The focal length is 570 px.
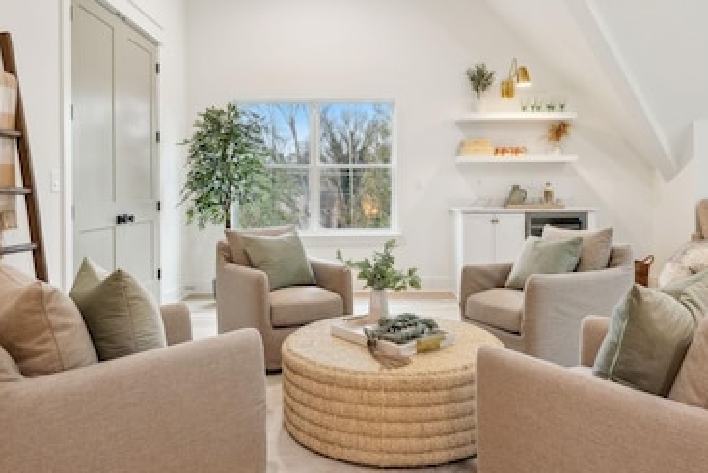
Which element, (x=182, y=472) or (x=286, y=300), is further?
(x=286, y=300)

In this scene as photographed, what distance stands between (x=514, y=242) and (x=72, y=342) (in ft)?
15.2

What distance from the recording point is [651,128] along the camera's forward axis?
17.6 ft

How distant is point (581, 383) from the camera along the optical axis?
146 cm

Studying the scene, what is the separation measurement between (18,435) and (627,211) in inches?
240

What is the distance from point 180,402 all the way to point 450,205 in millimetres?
4742

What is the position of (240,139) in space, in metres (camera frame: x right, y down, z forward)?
(-1.07, -0.92, 5.38)

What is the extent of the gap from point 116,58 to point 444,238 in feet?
11.8

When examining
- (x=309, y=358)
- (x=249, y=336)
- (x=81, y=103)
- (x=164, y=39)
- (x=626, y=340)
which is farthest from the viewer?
(x=164, y=39)

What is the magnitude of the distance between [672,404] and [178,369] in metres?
1.32

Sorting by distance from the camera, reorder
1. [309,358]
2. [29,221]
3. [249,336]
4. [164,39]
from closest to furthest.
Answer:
[249,336] → [309,358] → [29,221] → [164,39]

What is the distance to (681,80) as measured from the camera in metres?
4.96

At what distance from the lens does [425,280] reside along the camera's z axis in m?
6.13

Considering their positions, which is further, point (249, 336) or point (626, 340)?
point (249, 336)

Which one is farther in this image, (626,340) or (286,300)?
(286,300)

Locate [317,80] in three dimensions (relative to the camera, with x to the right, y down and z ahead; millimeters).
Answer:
(-390, -1692, 6067)

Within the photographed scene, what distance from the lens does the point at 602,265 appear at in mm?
3368

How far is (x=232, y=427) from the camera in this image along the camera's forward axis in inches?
73.7

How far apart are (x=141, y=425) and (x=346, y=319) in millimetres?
1395

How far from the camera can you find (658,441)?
1.29m

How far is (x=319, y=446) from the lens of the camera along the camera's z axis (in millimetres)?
2326

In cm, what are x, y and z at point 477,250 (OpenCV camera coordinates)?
(122, 12, 563)

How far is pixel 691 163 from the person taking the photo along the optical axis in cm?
546
